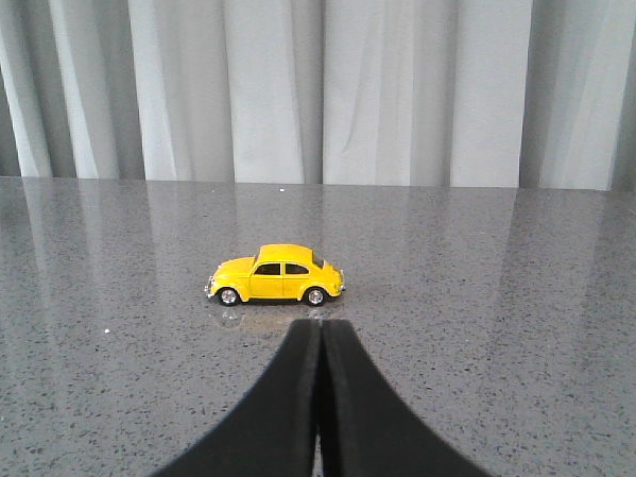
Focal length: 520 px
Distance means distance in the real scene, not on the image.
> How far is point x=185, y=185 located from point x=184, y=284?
12.2in
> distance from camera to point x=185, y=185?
28.8in
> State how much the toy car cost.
I can't tell the toy car's price from a photo.
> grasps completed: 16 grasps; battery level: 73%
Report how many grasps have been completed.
16 grasps have been completed.
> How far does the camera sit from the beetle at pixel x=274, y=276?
16.0in
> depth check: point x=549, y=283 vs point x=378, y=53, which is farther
Point x=378, y=53
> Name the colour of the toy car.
The toy car is yellow.
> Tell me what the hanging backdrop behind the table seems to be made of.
Pale fabric
